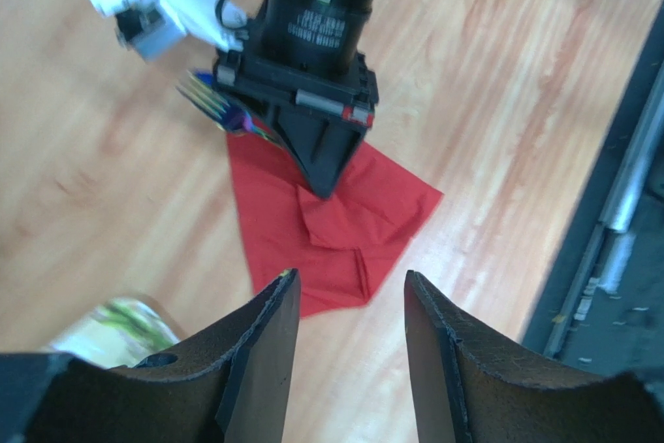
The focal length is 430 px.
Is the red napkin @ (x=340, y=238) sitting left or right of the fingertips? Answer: left
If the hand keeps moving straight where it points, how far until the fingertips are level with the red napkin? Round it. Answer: approximately 0.13 m
